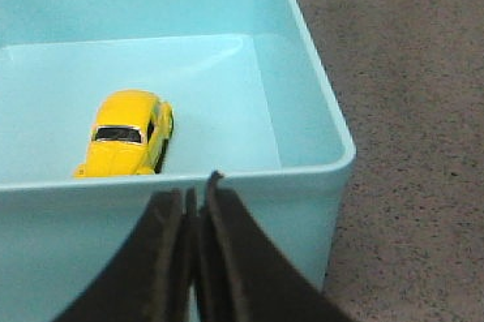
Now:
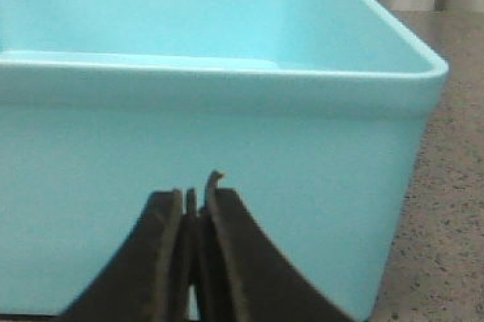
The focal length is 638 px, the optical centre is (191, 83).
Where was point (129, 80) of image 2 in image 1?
[105, 192]
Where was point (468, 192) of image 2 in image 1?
[410, 174]
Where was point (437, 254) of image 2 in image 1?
[376, 244]
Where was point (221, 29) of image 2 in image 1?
[198, 9]
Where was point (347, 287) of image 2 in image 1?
hidden
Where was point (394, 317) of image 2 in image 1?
hidden
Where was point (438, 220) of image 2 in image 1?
[381, 208]
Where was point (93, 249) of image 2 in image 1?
hidden
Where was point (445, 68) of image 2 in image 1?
[351, 156]
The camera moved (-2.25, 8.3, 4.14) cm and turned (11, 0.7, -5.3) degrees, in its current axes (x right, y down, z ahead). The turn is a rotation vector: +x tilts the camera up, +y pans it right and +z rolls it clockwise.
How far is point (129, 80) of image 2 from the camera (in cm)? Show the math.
In image 1: (105, 192)
Lens distortion: small
Corrected for the turn = (105, 192) rotated by (-11, -0.7, 5.3) degrees = (76, 315)
Shift in y = 315 − 80 = 235 px
Pixels from centre = 315 − 83 = 232 px
Depth = (focal length × move down − pixels from centre × move ahead) / shift = (638 × 8.3 − 232 × 4.14) / 235 = (5295.4 − 960.48) / 235 = 4334.92 / 235 = 18.4 cm
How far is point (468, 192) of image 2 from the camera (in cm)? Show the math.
In image 1: (410, 174)
Lens distortion: small
Corrected for the turn = (410, 174) rotated by (-11, -0.7, 5.3) degrees = (397, 324)
Shift in y = 324 − 192 = 132 px
Pixels from centre = 324 − 83 = 241 px
Depth = (focal length × move down − pixels from centre × move ahead) / shift = (638 × 8.3 − 241 × 4.14) / 132 = (5295.4 − 997.74) / 132 = 4297.66 / 132 = 32.6 cm
